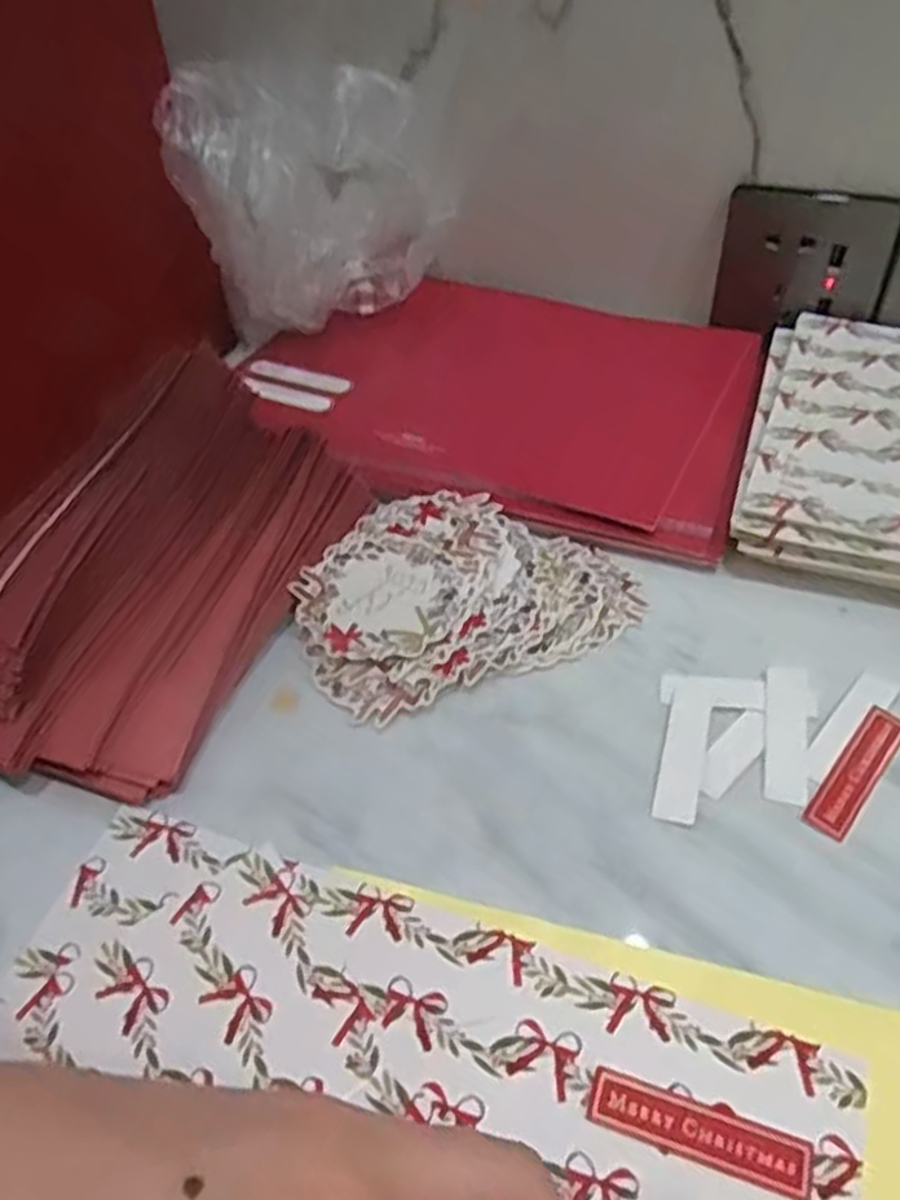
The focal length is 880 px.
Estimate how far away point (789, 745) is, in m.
0.330
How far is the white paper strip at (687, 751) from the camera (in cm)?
32.9
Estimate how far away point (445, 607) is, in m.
0.379
